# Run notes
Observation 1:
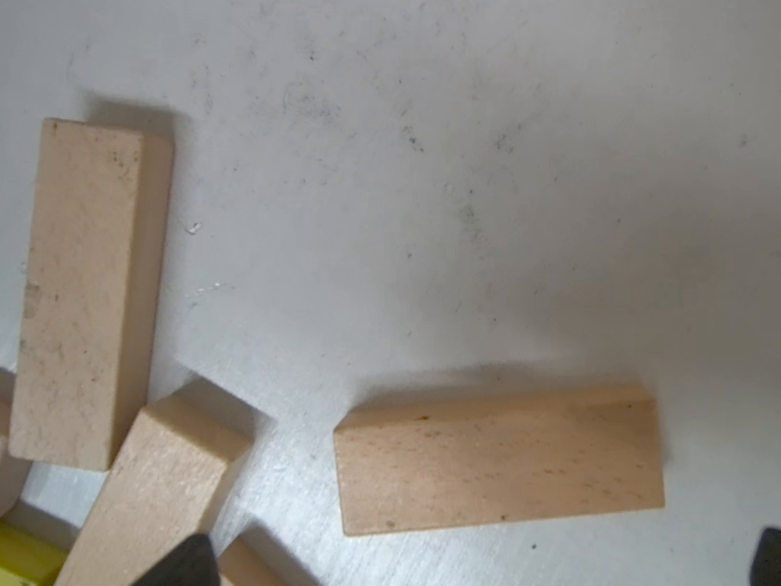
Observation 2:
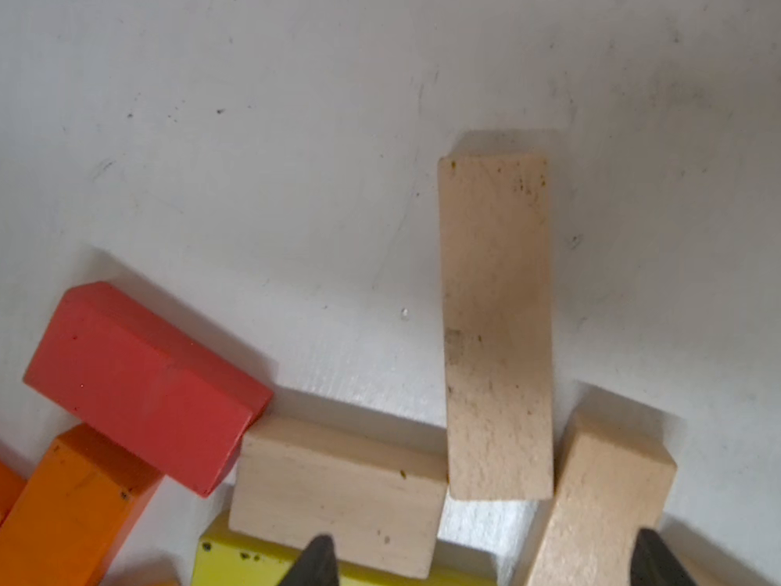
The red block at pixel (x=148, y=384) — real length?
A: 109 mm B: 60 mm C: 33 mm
B

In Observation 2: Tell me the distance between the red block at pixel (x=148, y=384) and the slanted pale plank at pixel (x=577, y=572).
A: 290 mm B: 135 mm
B

